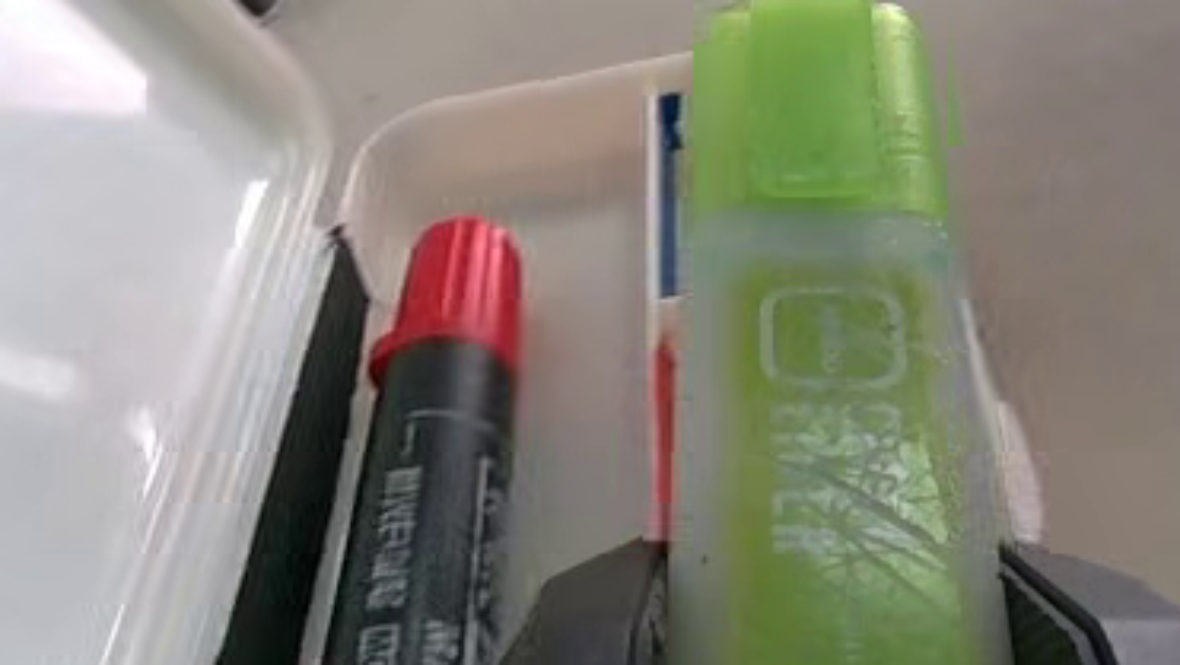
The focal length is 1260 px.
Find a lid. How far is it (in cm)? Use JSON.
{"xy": [812, 74], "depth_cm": 12.0}
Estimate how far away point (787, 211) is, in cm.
11.0
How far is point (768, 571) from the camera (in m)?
0.089
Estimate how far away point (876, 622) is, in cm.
8.6
